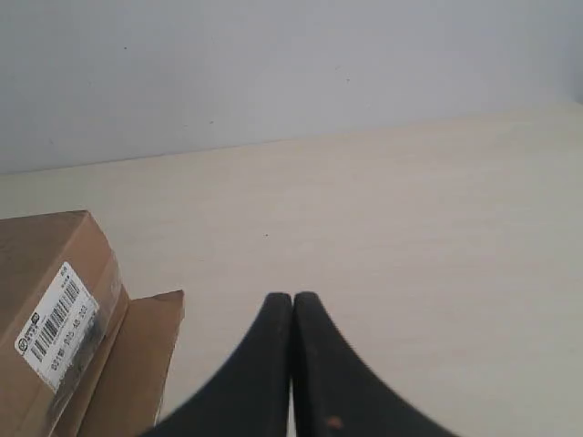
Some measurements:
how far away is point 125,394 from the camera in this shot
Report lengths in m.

Point 125,394 sits about 0.325 m away.

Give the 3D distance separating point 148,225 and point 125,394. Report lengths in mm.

Around 230 mm, point to point.

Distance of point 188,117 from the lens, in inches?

Close to 25.6 in.

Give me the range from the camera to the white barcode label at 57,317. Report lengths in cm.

The white barcode label at 57,317 sits about 29.1 cm away.

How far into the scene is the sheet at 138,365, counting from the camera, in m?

Its depth is about 0.347 m.

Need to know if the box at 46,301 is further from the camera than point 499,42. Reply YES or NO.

NO

